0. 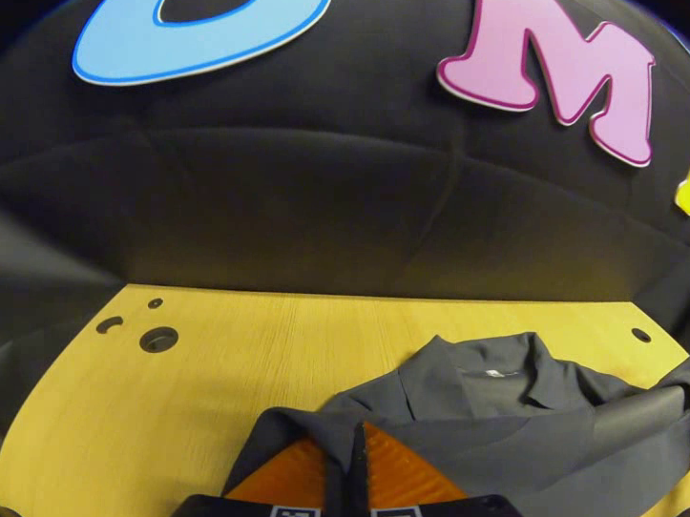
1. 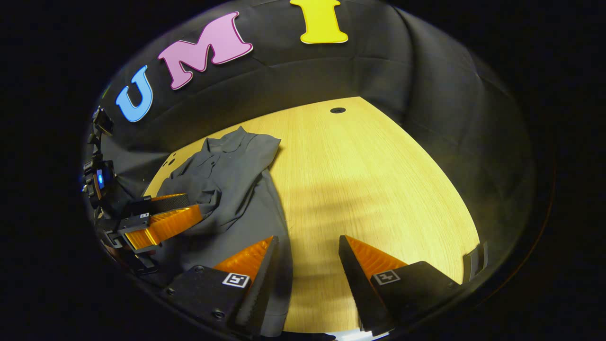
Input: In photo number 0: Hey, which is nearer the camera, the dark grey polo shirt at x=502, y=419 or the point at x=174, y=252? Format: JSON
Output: {"result": "dark grey polo shirt at x=502, y=419"}
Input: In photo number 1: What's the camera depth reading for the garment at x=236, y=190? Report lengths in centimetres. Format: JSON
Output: {"result_cm": 27}
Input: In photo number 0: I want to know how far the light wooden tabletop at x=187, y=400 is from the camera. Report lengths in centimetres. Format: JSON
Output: {"result_cm": 25}
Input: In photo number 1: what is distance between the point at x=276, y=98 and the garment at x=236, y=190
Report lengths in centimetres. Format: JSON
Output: {"result_cm": 46}
